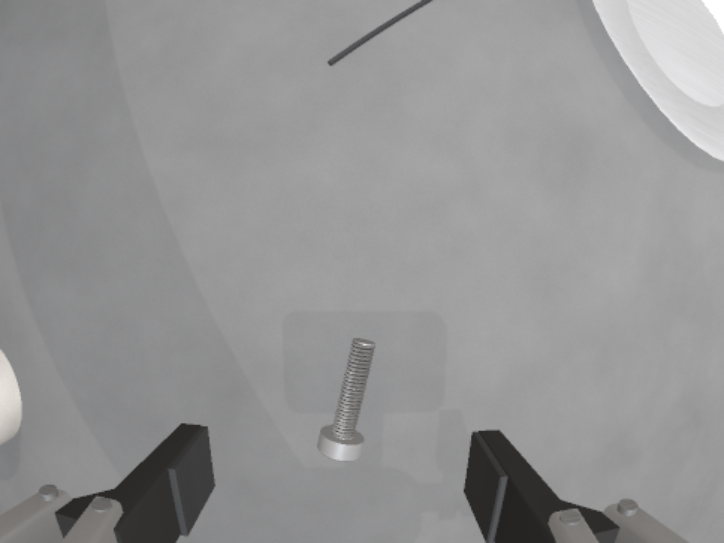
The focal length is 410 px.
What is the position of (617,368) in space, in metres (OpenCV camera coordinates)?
(0.131, 0.048, 0.180)

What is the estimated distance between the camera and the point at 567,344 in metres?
0.178

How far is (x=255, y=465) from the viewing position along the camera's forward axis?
0.172 meters

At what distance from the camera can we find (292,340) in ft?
0.563

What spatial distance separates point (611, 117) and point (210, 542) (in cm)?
30.2

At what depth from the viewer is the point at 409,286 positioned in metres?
0.173

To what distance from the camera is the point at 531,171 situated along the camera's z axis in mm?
174

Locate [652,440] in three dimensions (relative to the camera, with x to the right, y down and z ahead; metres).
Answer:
(0.169, 0.094, 0.183)

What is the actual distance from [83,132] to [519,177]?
20.9 cm

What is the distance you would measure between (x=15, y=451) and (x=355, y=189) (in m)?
0.243

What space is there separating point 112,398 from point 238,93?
0.509 ft

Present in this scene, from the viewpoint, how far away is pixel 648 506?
0.185 meters

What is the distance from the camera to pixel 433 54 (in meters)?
0.171

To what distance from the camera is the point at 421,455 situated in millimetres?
176
